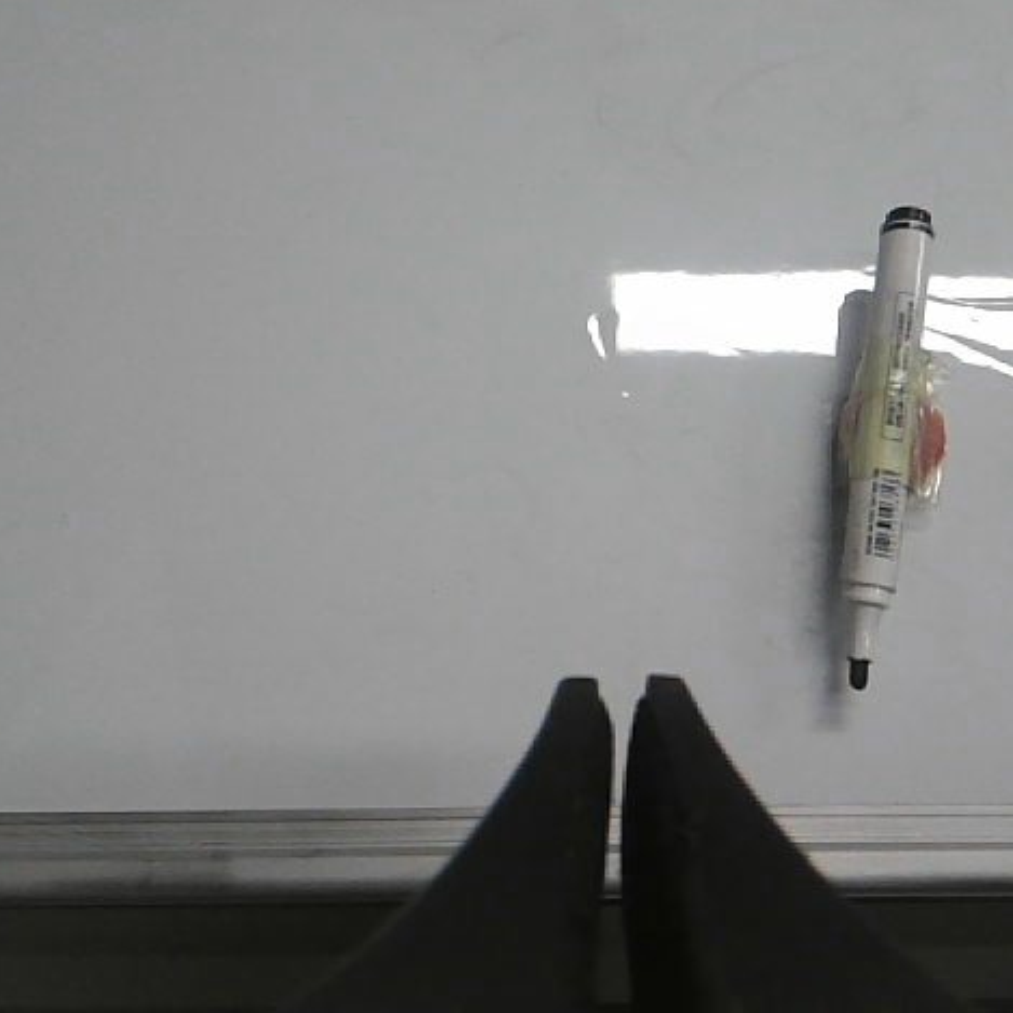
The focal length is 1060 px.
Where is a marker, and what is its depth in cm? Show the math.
Location: (884, 396)
Edges: (859, 688), (901, 208)
Size in the image = √((901 − 859)² + (688 − 208)²) = 482 px
Real size ≈ 13.2 cm
Distance from the camera = focal length × real size / size in the image = 1060 × 13.2 / 482 = 29.0 cm
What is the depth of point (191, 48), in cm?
32.7
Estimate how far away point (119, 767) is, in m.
0.27
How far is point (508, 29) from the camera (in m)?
0.34
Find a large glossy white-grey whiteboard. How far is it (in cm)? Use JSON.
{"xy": [303, 471], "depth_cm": 29.4}
